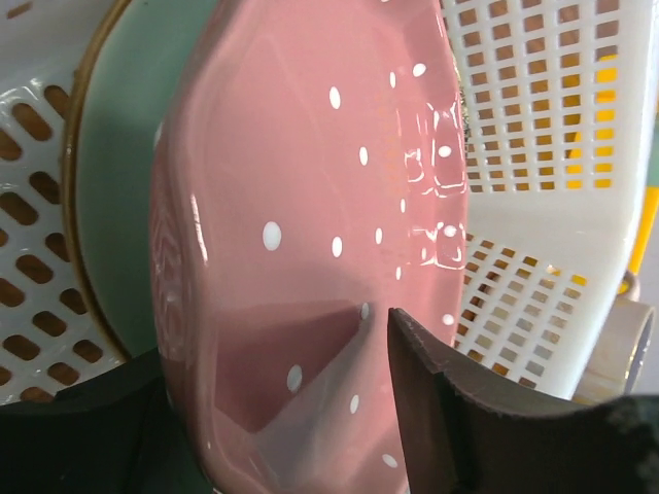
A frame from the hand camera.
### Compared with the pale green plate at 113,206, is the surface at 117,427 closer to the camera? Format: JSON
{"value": true}

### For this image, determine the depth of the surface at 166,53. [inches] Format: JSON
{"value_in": 4.8}

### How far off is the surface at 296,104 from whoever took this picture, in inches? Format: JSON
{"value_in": 4.6}

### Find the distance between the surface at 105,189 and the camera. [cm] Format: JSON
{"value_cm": 12.5}

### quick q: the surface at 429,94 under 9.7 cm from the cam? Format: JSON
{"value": false}

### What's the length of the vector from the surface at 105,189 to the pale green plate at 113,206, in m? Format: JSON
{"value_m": 0.006}

